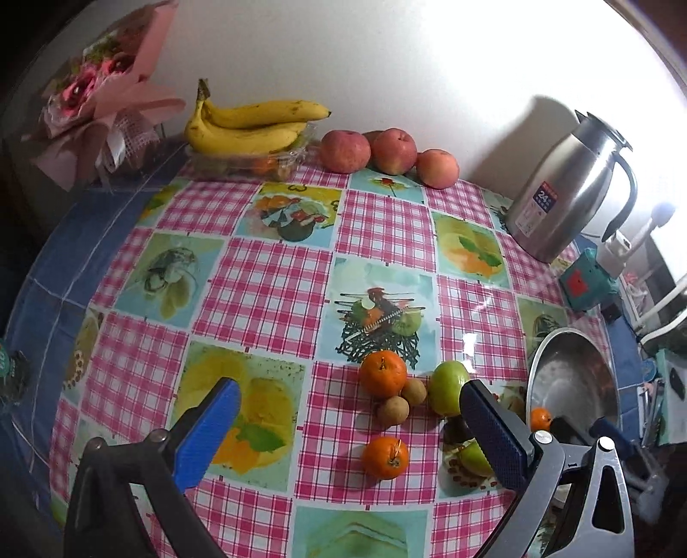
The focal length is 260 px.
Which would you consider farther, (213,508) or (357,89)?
(357,89)

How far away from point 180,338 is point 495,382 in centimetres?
32.4

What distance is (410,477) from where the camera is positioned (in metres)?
0.186

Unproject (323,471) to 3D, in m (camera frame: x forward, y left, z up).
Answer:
(0.181, 0.020, -0.137)

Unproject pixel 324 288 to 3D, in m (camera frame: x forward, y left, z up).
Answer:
(0.267, 0.024, 0.014)

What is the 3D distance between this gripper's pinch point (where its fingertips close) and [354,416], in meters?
0.101

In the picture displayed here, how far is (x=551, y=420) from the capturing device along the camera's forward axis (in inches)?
7.74

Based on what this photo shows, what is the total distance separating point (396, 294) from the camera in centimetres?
27.7

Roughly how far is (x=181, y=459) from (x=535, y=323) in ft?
1.251

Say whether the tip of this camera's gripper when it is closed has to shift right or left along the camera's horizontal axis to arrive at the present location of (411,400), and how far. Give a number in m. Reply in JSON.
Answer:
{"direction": "right", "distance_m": 0.054}

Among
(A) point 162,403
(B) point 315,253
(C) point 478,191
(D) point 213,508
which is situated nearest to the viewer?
(D) point 213,508

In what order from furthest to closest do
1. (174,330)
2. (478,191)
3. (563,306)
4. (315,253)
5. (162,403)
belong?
(478,191), (563,306), (315,253), (174,330), (162,403)

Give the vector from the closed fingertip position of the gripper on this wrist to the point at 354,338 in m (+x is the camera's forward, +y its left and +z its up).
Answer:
(0.116, -0.006, 0.001)

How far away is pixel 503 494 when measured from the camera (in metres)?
0.179

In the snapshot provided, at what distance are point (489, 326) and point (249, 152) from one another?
0.375 metres

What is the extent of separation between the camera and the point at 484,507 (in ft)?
0.565

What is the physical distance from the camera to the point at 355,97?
33.3 cm

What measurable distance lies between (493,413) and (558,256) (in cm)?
47.9

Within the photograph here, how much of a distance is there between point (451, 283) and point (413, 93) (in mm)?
313

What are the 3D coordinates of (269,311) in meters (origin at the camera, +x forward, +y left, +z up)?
(0.245, 0.076, -0.009)

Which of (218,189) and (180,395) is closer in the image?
(180,395)

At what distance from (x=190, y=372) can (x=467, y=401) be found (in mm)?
221

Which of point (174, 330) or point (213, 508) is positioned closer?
point (213, 508)

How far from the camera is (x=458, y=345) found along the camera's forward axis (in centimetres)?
25.7

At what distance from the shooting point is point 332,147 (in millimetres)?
333

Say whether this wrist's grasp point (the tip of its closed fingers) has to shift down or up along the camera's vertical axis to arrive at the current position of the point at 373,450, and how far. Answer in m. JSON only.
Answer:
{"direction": "down", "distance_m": 0.075}

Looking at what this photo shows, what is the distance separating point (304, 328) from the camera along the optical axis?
0.243 meters
